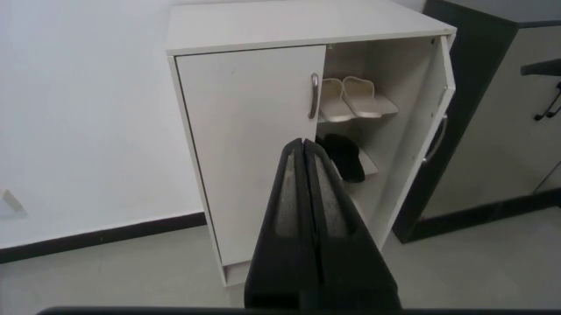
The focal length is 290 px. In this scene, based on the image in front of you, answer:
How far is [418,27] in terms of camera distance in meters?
0.458

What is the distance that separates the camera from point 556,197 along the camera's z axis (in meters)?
1.130

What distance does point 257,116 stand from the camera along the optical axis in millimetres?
463

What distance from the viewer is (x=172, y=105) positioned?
680 millimetres

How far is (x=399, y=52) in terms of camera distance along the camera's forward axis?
589mm

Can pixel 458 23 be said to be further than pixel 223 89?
Yes

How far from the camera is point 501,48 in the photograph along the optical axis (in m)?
0.524

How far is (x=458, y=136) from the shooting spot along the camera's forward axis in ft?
2.126

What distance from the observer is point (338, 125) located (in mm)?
856

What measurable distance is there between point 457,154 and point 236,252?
22.85 inches

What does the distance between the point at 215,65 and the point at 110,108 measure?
1.293 feet

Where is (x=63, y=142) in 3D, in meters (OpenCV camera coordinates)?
(-0.507, -0.047, 0.673)

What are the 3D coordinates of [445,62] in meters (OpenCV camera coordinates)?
(0.283, -0.168, 0.479)

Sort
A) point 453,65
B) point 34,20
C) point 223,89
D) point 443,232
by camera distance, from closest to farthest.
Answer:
point 223,89 → point 34,20 → point 453,65 → point 443,232

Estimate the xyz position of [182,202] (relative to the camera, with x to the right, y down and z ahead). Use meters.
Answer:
(-0.300, 0.128, 0.899)

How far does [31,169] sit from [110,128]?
22.6 centimetres

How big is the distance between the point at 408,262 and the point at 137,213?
865 mm

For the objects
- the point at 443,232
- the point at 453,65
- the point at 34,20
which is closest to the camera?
the point at 34,20

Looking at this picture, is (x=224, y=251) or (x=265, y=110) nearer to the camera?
(x=265, y=110)

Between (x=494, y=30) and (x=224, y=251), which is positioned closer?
(x=494, y=30)

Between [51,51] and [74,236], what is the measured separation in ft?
1.870

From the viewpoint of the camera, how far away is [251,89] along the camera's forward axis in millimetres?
429

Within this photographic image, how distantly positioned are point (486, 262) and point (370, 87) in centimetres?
75.0
